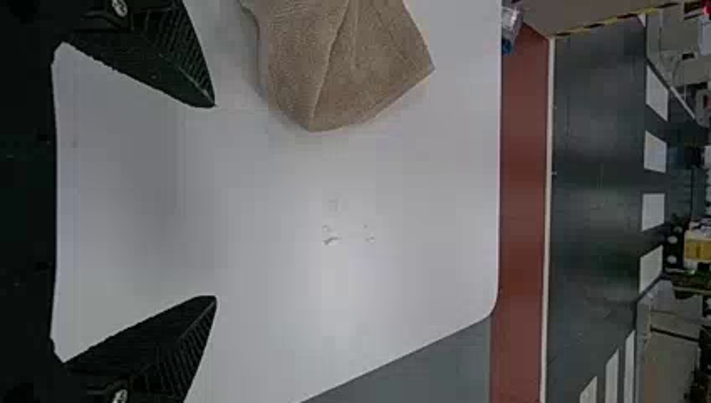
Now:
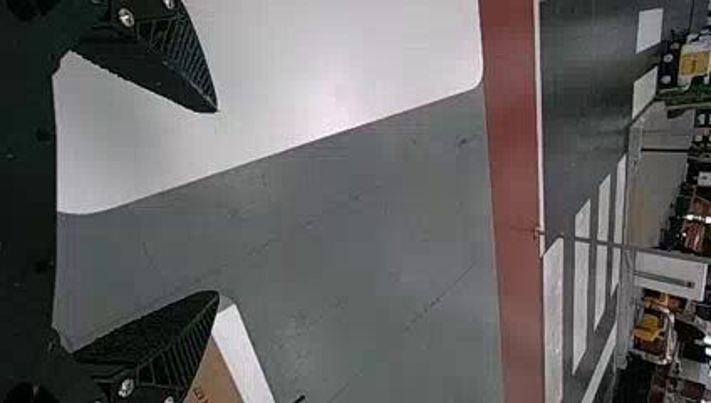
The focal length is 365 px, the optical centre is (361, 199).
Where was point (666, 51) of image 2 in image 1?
[670, 232]
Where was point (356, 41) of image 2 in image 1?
[360, 280]
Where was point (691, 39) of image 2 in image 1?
[693, 226]
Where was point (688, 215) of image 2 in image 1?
out of view
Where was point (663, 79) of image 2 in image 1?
[668, 259]
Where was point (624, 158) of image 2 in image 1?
[632, 335]
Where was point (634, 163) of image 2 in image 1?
[643, 342]
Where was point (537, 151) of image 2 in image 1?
[541, 317]
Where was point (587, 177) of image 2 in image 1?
[594, 350]
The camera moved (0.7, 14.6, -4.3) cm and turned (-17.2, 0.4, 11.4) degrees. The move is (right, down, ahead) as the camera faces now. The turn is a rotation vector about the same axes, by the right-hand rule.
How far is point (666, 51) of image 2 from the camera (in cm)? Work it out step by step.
Match in image 1: (670, 232)
Lens distortion: small
Corrected for the turn = (670, 232) rotated by (17.2, -0.4, -11.4) degrees = (668, 57)
Shift in y = 57 - 51 = 6 px, too small to triangulate
Depth by eye: about 692.7 cm
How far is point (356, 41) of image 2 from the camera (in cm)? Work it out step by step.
Match in image 1: (360, 280)
Lens distortion: small
Corrected for the turn = (360, 280) rotated by (17.2, -0.4, -11.4) degrees = (362, 169)
Shift in y = 169 - 41 = 128 px
Pixels from centre = 169 - 199 = -30 px
Depth = (focal length * move down - pixels from centre * move ahead) / shift = (365 * 14.6 - (-30) * (-4.3)) / 128 = (5329 - 129) / 128 = 5200 / 128 = 40.6 cm
